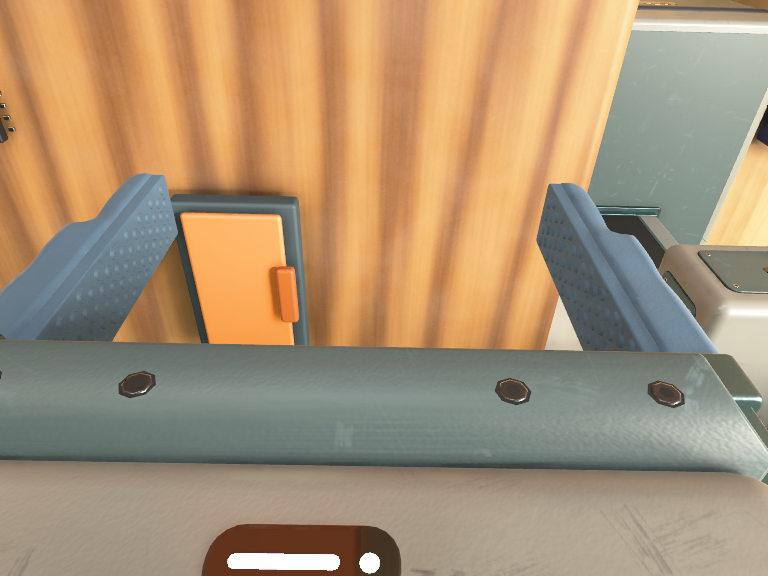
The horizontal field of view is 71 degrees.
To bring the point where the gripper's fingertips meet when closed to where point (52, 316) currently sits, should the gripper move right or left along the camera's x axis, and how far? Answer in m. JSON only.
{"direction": "left", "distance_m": 0.056}

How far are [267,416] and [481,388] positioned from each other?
28 millimetres

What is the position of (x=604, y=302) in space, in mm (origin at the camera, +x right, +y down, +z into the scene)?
(48, 3, 116)

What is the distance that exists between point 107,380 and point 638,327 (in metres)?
0.09

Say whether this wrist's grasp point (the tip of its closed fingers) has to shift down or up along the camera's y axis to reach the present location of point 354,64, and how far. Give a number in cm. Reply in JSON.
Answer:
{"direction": "up", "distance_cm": 11.8}

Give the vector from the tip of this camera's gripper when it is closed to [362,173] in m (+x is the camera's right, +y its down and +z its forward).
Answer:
(-0.007, -0.058, 0.224)

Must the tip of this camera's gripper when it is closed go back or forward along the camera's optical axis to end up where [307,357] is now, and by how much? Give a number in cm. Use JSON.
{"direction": "back", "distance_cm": 8.5}

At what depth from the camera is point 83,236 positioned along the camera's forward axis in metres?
0.12

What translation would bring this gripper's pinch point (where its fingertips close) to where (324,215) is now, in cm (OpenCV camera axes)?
(-3.7, -3.1, 24.4)

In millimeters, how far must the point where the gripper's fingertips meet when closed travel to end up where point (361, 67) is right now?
215

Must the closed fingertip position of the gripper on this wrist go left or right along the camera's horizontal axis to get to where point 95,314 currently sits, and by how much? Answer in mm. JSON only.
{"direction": "left", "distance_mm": 56}

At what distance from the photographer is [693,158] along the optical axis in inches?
38.87

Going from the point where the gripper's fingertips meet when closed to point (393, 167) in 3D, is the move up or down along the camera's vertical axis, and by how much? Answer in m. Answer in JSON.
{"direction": "up", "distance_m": 0.062}

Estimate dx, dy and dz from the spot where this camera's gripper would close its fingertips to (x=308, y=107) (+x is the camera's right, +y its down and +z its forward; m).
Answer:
(-0.042, -0.096, 0.196)

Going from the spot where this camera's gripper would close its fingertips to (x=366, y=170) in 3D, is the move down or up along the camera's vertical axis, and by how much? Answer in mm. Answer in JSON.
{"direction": "up", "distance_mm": 60}

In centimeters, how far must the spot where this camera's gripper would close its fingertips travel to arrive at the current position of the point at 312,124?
22.4

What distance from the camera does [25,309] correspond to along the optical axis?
103mm

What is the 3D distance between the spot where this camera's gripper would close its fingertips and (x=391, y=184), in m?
0.23

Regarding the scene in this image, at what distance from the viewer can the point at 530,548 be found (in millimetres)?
54

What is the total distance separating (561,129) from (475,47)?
0.271ft
